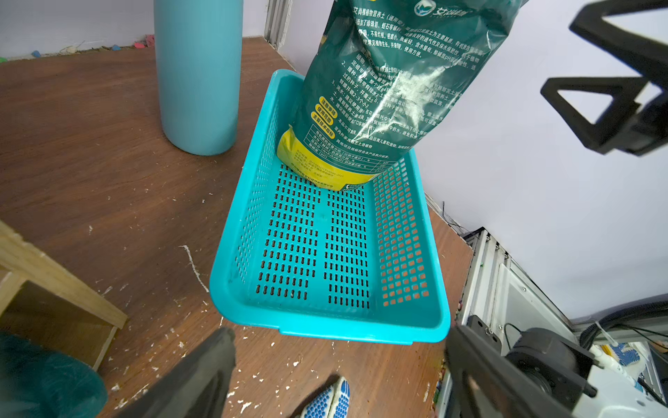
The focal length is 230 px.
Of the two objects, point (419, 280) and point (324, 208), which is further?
point (324, 208)

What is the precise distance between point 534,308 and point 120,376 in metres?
0.724

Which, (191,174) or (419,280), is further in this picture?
(191,174)

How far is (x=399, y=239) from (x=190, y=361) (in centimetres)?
32.4

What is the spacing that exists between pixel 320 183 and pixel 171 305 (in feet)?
0.811

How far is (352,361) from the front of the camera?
1.013 feet

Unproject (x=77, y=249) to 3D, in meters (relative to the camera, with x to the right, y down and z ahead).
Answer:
(-0.270, 0.043, 0.244)

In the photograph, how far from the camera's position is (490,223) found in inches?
23.26

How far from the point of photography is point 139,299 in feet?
0.805

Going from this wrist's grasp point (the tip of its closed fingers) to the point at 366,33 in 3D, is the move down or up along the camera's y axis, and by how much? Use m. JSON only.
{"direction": "up", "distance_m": 0.212}

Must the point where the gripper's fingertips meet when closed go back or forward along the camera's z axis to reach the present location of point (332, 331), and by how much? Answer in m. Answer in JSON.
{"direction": "forward", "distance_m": 0.117}

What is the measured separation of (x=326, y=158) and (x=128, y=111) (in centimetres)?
29.6

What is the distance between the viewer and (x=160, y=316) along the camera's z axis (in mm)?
246

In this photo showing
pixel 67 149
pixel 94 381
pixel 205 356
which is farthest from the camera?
pixel 67 149

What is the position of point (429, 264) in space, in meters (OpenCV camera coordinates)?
(0.120, 0.072, 0.306)

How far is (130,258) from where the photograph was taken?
0.259 meters

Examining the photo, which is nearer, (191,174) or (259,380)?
(259,380)

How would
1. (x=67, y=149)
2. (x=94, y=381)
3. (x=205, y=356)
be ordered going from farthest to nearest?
1. (x=67, y=149)
2. (x=94, y=381)
3. (x=205, y=356)

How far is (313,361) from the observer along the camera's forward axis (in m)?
0.289

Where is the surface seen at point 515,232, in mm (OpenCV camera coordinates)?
(429, 62, 564)

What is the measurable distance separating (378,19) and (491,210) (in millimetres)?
513

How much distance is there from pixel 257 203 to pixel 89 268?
0.176m

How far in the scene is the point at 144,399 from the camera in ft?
0.201

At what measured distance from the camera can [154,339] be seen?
23.6 cm

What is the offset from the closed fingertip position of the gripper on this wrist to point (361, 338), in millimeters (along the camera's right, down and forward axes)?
(24, 67, 126)

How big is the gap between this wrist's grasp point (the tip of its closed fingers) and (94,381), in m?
0.216

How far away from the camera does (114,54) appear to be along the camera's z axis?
1.237 feet
